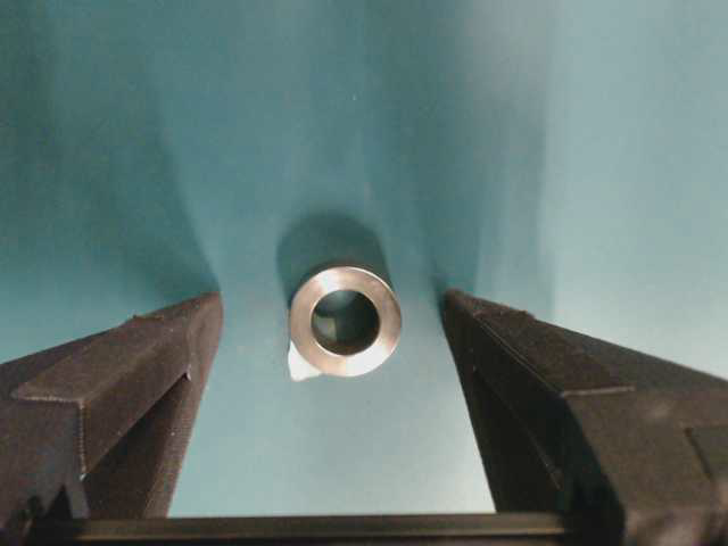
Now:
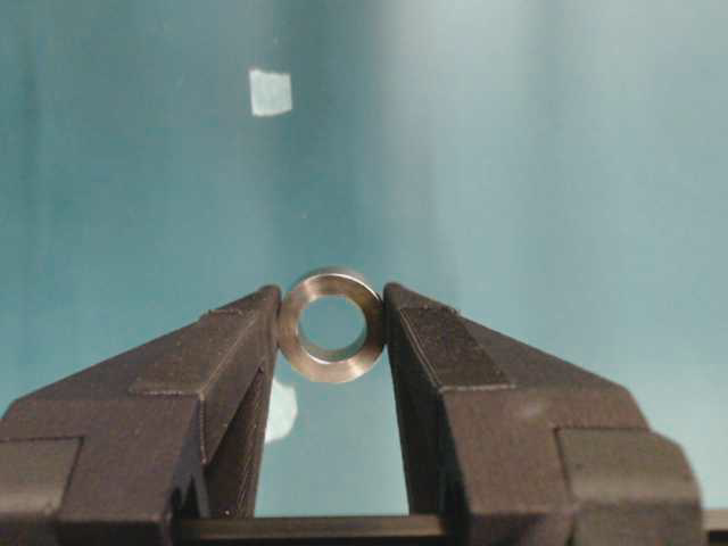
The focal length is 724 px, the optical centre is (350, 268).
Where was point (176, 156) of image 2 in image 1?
[165, 49]
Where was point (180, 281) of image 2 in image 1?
[174, 223]
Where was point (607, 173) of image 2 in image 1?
out of view
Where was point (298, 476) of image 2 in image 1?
[324, 460]
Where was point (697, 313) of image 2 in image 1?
out of view
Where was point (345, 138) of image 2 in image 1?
[402, 30]
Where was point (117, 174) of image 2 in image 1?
[83, 73]
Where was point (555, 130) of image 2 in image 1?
[700, 29]
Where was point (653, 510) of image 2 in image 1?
out of view
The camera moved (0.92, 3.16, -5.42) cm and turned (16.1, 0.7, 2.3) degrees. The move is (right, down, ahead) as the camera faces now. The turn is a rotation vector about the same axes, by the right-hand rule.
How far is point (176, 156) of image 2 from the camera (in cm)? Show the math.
Same point in image 1: (165, 49)
Lens distortion: small
With the camera's turn undone = (165, 49) rotated by (-16.1, -0.7, -2.3) degrees = (159, 266)
Shift in y = 266 - 156 = 110 px
Pixels from centre = 266 - 268 = -2 px
Depth = (focal length * move down - pixels from centre * move ahead) / shift = (724 * 3.16 - (-2) * (-5.42)) / 110 = (2287.84 - 10.84) / 110 = 2277 / 110 = 20.7 cm
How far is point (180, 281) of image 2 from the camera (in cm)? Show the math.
Same point in image 1: (174, 223)
Lens distortion: small
With the camera's turn undone = (174, 223) rotated by (-16.1, -0.7, -2.3) degrees = (163, 437)
Shift in y = 437 - 281 = 156 px
Pixels from centre = 437 - 268 = 169 px
Depth = (focal length * move down - pixels from centre * move ahead) / shift = (724 * 3.16 - 169 * (-5.42)) / 156 = (2287.84 - (-915.98)) / 156 = 3203.82 / 156 = 20.5 cm
